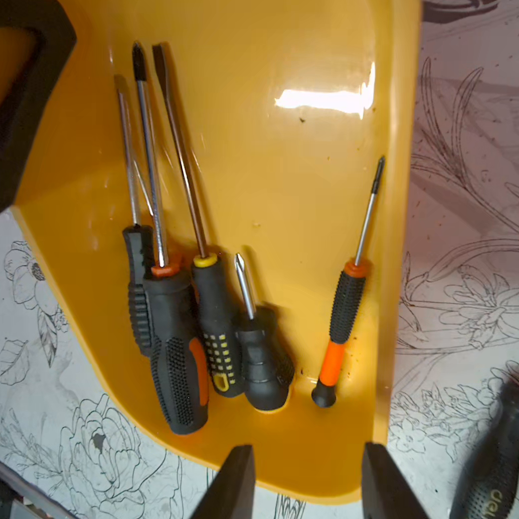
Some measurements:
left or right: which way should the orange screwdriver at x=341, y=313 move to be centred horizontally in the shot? left
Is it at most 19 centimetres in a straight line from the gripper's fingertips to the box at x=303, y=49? yes
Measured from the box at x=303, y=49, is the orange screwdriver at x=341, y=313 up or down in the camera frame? down
